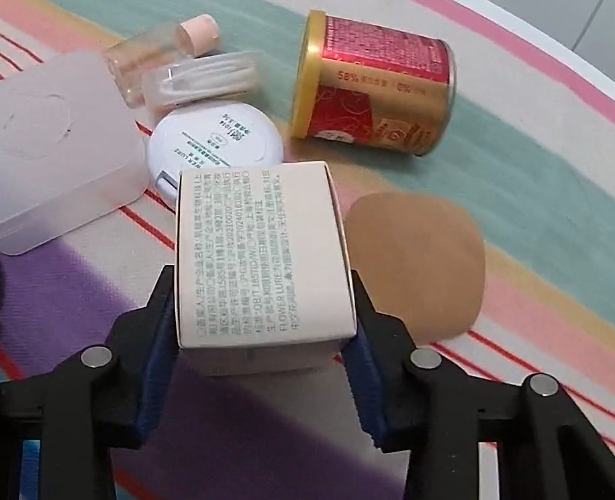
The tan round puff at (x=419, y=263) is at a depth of 6 in.
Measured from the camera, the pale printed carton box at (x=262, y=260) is 4 in away.
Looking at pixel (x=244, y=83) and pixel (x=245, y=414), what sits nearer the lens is pixel (x=245, y=414).
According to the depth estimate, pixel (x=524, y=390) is 3 in from the camera.
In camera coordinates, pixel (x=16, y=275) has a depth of 5 in.
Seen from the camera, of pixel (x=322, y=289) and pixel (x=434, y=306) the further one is pixel (x=434, y=306).
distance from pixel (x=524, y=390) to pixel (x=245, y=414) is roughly 4 in
